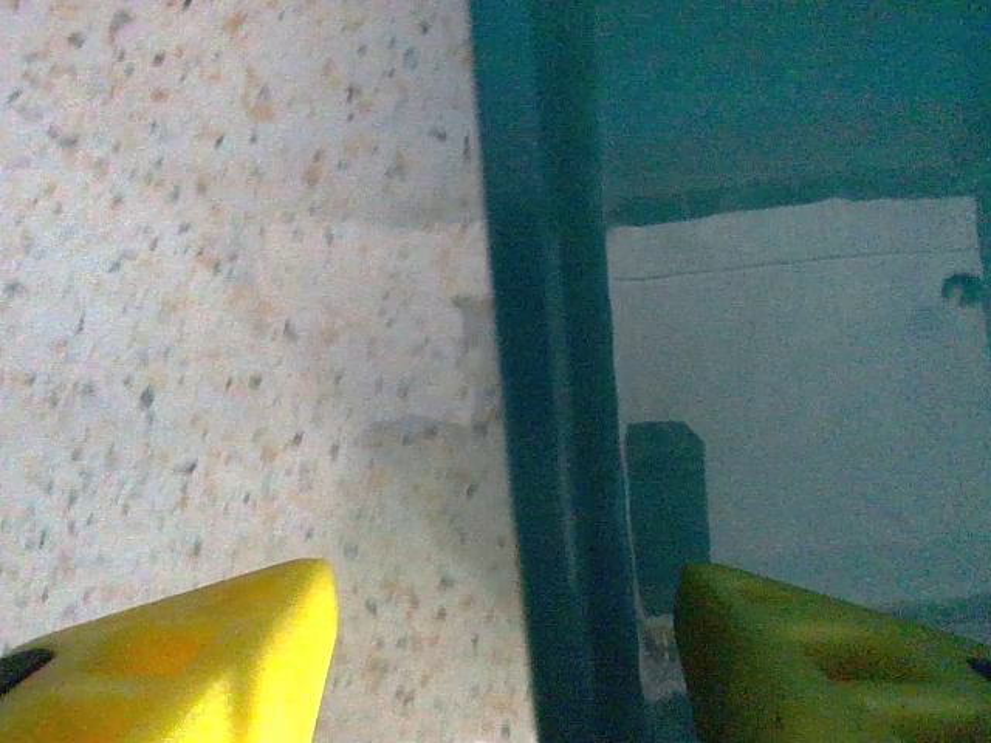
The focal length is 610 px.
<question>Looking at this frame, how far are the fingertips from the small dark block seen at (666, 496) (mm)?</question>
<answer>My estimate: 41 mm.</answer>
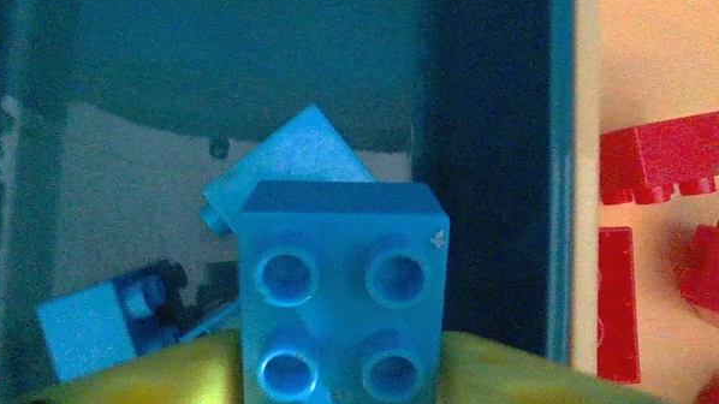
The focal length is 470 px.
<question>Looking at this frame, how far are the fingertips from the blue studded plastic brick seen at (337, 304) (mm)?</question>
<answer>My estimate: 25 mm.</answer>
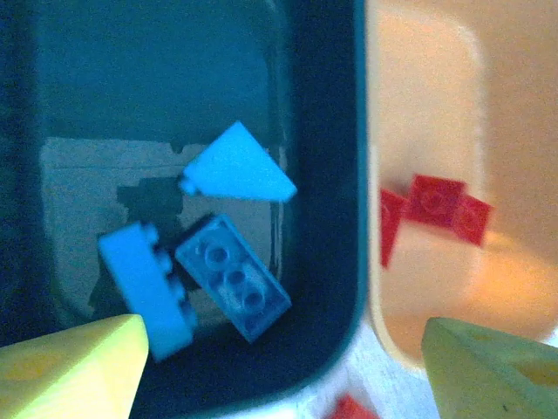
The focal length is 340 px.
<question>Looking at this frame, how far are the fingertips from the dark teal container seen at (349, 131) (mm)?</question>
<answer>My estimate: 108 mm.</answer>
